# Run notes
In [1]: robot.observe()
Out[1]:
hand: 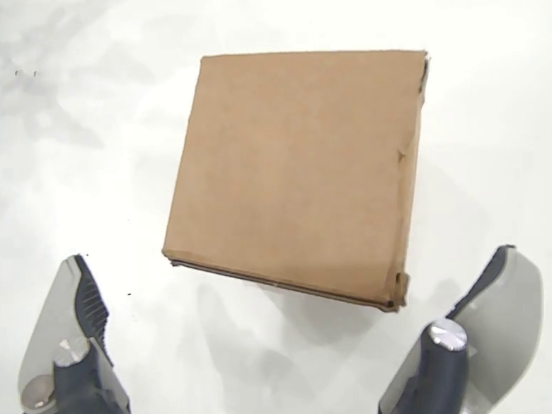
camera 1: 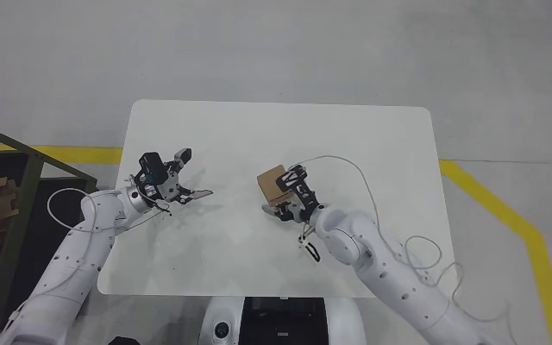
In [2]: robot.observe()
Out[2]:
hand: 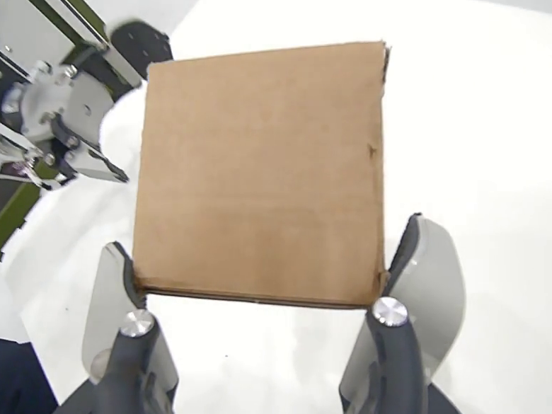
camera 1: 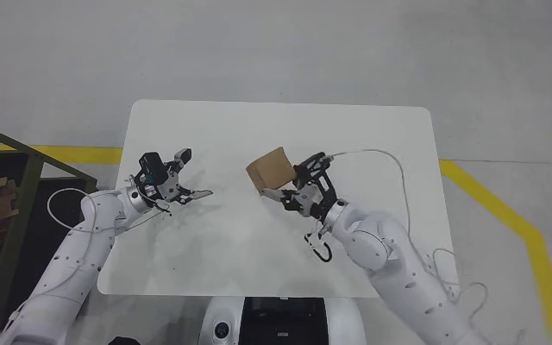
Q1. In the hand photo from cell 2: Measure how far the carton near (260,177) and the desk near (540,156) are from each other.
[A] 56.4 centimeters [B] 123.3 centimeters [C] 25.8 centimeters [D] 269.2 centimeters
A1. C

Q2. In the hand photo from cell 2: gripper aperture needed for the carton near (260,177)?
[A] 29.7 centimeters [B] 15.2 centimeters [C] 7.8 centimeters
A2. C

